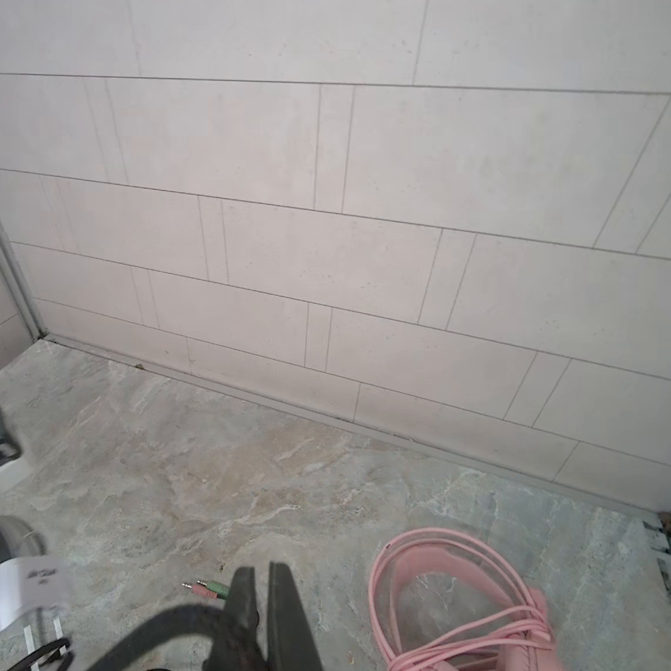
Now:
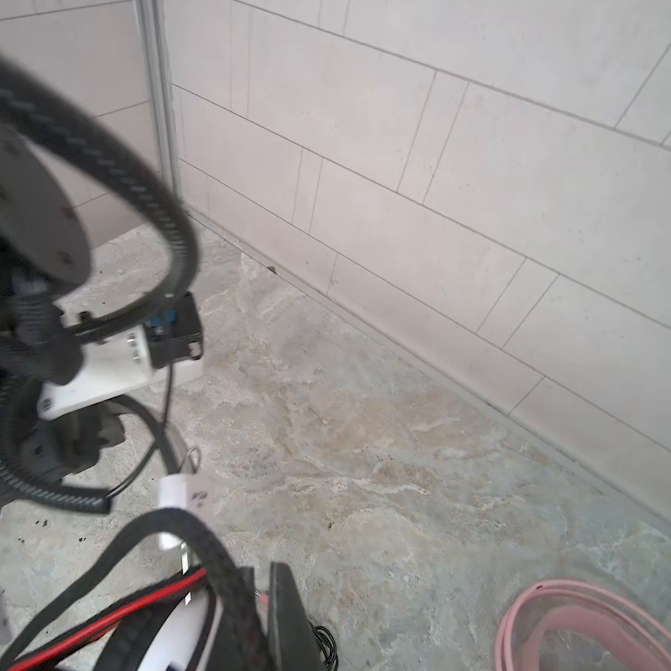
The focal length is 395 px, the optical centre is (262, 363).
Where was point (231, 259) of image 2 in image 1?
[100, 369]
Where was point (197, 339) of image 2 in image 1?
[3, 442]
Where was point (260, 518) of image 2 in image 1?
[158, 586]
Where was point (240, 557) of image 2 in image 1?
[144, 629]
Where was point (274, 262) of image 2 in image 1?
[141, 360]
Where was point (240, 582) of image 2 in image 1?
on the gripper
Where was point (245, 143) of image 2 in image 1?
[85, 272]
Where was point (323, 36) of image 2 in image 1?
[116, 187]
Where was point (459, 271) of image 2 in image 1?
[274, 324]
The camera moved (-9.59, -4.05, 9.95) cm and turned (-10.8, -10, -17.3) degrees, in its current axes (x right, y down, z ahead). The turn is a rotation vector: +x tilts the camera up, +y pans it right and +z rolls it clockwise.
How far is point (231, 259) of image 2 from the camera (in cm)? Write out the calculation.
In image 1: (100, 369)
Lens distortion: small, but non-square pixels can throw off triangulation
Depth: about 72.3 cm
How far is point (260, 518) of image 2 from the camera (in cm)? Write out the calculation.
In image 1: (158, 586)
Lens distortion: small, but non-square pixels can throw off triangulation
Depth: about 45.9 cm
